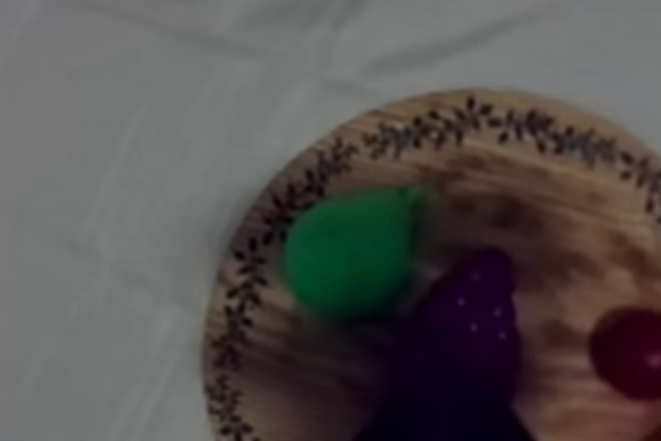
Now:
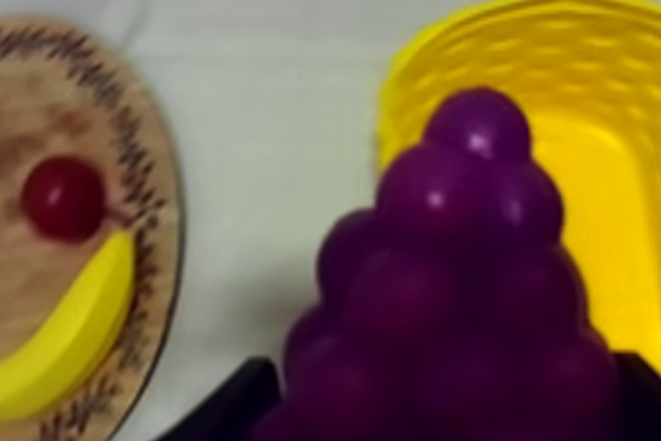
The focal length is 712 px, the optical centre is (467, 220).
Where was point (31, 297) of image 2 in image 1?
[565, 436]
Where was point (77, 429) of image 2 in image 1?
out of view
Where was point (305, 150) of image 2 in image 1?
out of view
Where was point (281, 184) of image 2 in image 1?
out of view
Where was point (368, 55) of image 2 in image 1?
out of view
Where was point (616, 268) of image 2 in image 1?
out of view
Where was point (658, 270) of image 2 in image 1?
out of view
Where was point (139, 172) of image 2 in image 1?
out of view
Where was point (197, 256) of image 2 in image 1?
out of view
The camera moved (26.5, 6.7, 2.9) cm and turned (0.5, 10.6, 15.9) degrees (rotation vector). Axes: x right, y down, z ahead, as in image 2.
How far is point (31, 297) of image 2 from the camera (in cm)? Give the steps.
In image 1: (565, 436)
Lens distortion: too large to triangulate
Depth by eye ≈ 35.0 cm
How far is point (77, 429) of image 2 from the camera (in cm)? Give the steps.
In image 1: out of view, so can't triangulate
Depth by eye ≈ 32.7 cm
